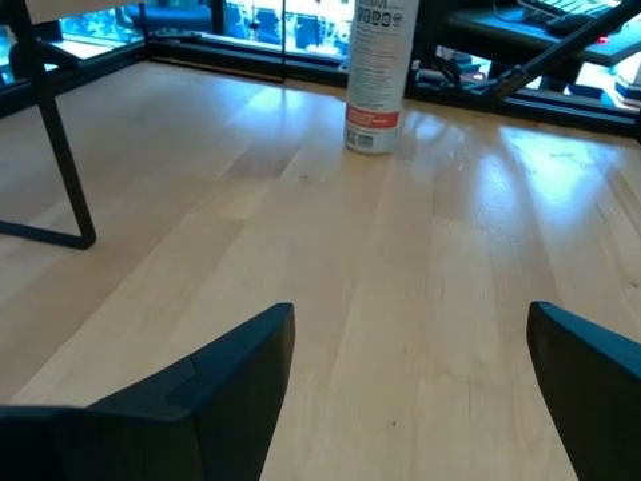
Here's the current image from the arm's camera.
(1) Please estimate how far the can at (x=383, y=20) lies ahead of the gripper tips along its pointing axis.
Solution: 325 mm
(2) Do the fingers need to come up or go down in the wrist cam's view to aim at the can?
Solution: up
